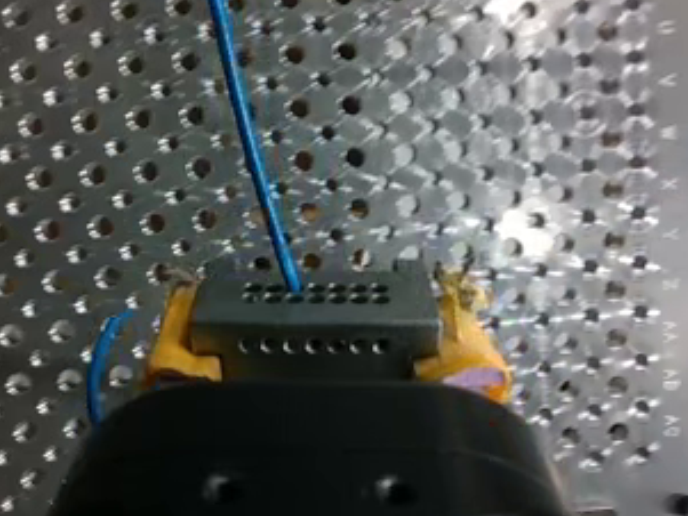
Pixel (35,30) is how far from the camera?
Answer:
approx. 254 mm
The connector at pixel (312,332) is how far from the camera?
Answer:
approx. 118 mm
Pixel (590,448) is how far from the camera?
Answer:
approx. 293 mm
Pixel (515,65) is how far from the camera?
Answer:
approx. 273 mm
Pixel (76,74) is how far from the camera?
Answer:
approx. 259 mm
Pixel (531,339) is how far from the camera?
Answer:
approx. 285 mm
